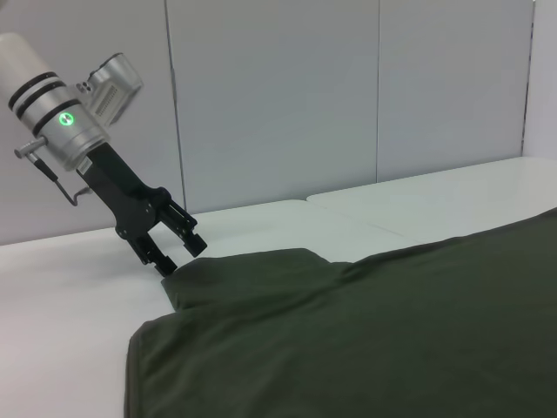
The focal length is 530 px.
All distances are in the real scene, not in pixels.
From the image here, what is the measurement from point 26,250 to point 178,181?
23.9cm

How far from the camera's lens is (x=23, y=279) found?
60.3 cm

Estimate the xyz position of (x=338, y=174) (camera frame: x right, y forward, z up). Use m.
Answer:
(0.102, 0.982, 0.067)

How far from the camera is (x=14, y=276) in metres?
0.61

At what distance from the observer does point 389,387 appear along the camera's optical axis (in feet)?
1.18

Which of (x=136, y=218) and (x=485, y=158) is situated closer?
(x=136, y=218)

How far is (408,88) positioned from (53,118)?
0.68 m

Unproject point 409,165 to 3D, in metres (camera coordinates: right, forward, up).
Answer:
(0.254, 1.064, 0.092)

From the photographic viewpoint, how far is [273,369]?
0.38 meters

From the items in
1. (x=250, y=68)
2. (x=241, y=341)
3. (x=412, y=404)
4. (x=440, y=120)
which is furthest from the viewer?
(x=440, y=120)

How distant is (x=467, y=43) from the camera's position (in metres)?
1.05

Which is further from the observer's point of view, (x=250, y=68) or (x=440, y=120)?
(x=440, y=120)

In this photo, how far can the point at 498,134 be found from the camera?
3.801 ft

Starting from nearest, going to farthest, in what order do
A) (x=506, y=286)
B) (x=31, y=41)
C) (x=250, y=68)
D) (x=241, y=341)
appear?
1. (x=241, y=341)
2. (x=506, y=286)
3. (x=31, y=41)
4. (x=250, y=68)

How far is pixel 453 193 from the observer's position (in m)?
0.91

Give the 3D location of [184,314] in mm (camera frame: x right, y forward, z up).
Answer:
(-87, 464, -92)

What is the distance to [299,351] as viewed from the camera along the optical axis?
40.7cm

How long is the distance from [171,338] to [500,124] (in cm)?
96.0

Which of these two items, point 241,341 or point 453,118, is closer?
point 241,341

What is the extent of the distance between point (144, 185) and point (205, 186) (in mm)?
270

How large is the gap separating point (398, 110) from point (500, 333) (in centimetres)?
65.3

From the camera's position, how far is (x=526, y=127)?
1182 mm

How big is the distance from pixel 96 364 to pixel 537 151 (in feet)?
3.48
